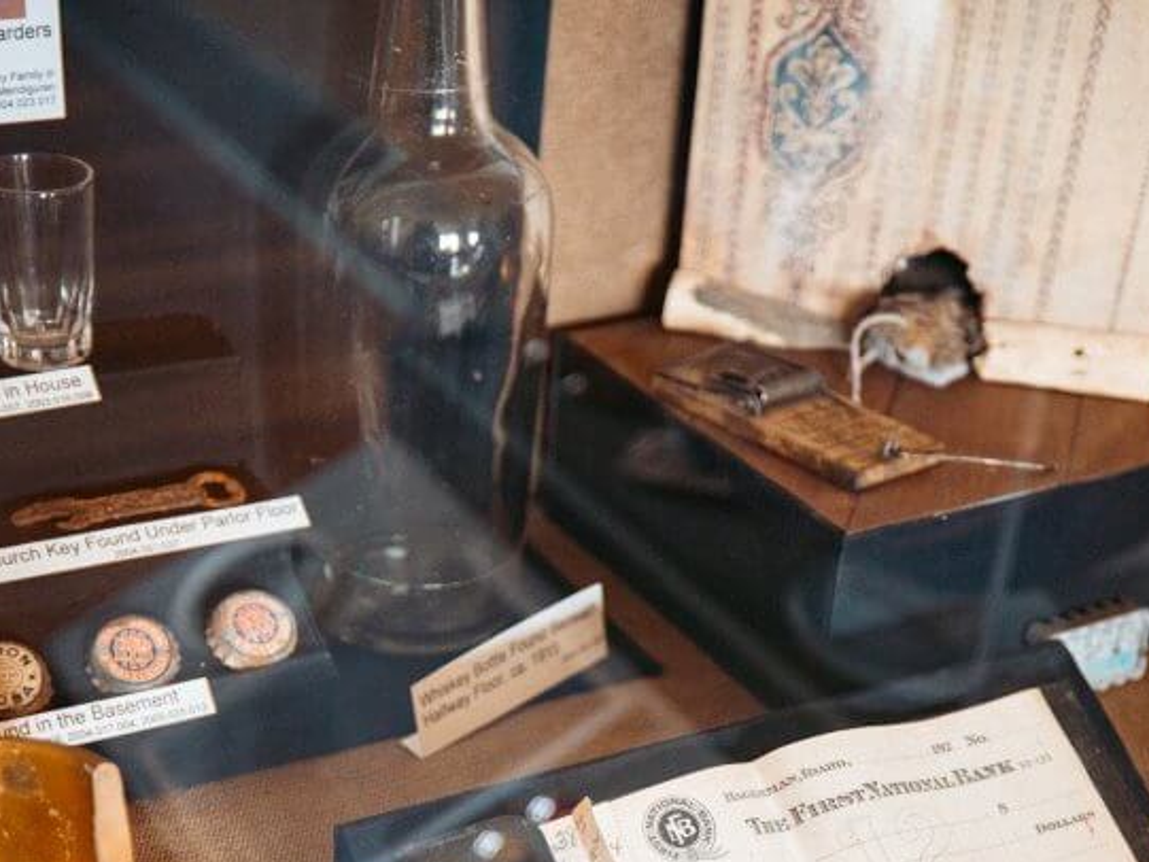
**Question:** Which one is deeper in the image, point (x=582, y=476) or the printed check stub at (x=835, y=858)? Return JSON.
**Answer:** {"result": "point (x=582, y=476)"}

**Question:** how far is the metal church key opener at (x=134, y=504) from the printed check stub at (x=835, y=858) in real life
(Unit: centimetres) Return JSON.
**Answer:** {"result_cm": 24.8}

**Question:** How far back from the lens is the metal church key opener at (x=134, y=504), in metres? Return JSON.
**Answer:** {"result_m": 0.877}

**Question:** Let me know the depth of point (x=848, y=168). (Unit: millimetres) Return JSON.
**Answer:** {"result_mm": 978}

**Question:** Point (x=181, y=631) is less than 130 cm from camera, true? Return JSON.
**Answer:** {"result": true}

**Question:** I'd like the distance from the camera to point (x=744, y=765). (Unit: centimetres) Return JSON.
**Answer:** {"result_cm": 83.2}

